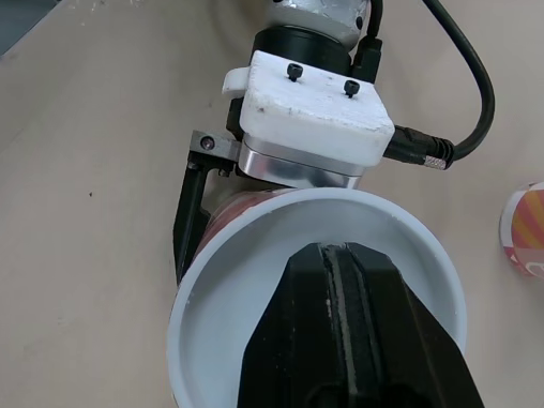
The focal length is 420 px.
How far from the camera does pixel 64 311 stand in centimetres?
22.1

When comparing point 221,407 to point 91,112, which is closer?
point 221,407

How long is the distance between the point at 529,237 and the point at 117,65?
268 mm

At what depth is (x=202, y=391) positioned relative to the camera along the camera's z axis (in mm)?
92

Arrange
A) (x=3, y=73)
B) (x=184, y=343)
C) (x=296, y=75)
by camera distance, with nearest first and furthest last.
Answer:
(x=184, y=343), (x=296, y=75), (x=3, y=73)

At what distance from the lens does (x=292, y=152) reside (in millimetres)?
134

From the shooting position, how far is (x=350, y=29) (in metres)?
0.18

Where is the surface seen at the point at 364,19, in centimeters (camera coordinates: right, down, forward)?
(4.2, -8.4, 19.0)

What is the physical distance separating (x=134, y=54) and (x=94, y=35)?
2.2cm

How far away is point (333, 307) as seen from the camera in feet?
0.21

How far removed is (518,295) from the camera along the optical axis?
280 millimetres

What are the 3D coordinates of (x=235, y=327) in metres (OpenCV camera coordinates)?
(-0.009, 0.030, 0.101)

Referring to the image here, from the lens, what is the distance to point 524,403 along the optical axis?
27.8 cm

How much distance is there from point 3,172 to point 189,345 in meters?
0.18

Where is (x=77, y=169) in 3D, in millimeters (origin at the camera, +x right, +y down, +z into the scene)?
(-101, -18, 226)

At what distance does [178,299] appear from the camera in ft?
0.28

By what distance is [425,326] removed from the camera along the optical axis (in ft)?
0.21

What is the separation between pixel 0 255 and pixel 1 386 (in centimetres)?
6.5

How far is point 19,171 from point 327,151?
6.72 inches

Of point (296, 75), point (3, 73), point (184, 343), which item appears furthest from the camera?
point (3, 73)

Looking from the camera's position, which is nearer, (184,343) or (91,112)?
(184,343)

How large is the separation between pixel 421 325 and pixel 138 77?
0.704ft

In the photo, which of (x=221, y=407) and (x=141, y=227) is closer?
(x=221, y=407)
